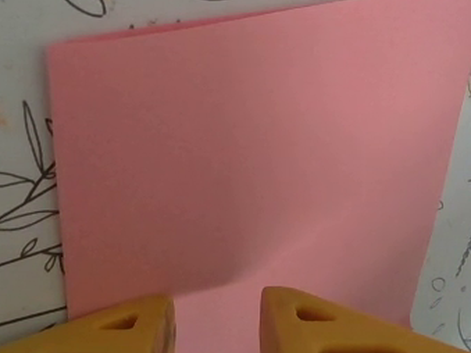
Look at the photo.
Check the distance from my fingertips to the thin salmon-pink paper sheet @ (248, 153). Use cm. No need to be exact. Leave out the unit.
3

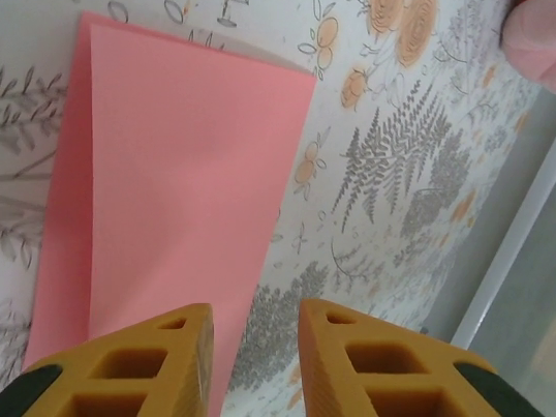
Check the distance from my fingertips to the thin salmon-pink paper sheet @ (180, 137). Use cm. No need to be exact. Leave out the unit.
5

